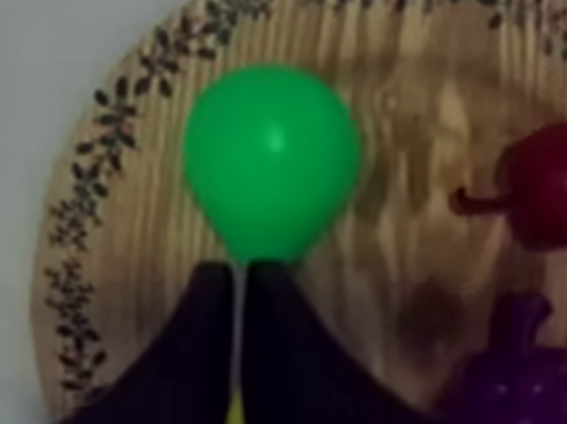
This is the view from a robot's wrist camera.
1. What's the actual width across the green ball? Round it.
0.07 m
